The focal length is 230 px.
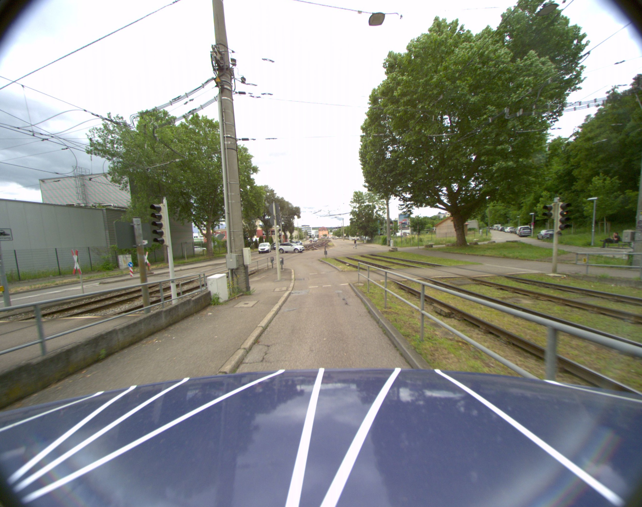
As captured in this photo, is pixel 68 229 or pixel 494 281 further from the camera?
pixel 68 229

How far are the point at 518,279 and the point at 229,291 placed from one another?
38.6ft

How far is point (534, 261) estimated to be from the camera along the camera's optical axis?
13.6 metres

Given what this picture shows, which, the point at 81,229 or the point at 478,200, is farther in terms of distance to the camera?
the point at 81,229

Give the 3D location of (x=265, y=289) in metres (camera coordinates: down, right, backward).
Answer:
(1.56, -2.68, -10.58)

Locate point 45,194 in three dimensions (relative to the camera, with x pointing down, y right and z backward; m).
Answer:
(-8.72, -39.55, -32.21)

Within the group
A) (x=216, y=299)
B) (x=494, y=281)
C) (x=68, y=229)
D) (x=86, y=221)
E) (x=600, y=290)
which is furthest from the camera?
(x=86, y=221)

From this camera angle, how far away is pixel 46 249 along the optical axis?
72.5 ft

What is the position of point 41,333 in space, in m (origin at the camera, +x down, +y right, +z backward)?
(2.42, -8.85, -7.10)

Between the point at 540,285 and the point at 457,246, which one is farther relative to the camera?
the point at 457,246

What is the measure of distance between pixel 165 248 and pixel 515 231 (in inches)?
2638

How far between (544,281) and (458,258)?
31.1 ft

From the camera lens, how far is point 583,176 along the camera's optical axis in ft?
104

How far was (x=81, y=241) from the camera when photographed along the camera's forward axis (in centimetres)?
2500

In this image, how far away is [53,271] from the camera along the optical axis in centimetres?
2188

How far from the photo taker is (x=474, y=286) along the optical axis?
9.05m

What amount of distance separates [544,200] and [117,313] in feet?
190

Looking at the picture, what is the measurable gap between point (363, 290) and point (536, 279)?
731cm

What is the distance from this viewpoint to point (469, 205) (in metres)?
24.1

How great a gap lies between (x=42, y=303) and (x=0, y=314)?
7.56 ft

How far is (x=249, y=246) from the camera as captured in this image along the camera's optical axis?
5945 cm

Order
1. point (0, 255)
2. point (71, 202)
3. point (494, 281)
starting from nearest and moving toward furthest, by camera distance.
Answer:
point (494, 281) → point (0, 255) → point (71, 202)

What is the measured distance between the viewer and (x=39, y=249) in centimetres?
2161
